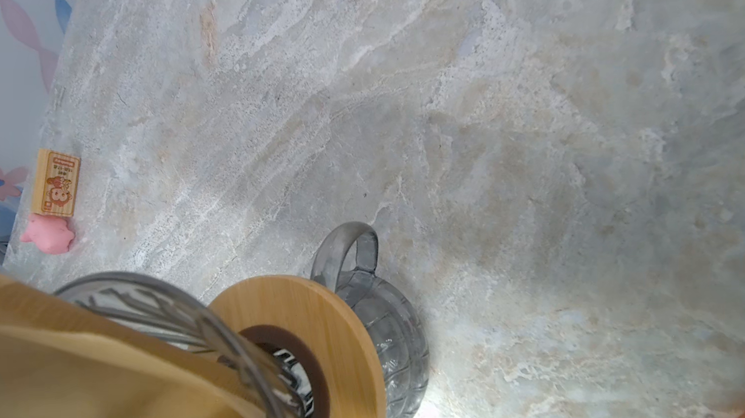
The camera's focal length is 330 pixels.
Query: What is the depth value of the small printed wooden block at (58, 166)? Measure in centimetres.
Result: Around 34 centimetres.
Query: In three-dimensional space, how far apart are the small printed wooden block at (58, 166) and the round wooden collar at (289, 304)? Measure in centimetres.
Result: Roughly 35 centimetres in a straight line.
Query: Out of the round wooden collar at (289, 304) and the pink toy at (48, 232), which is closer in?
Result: The round wooden collar sits closer.
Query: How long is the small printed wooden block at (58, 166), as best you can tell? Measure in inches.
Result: Maybe 2 inches.
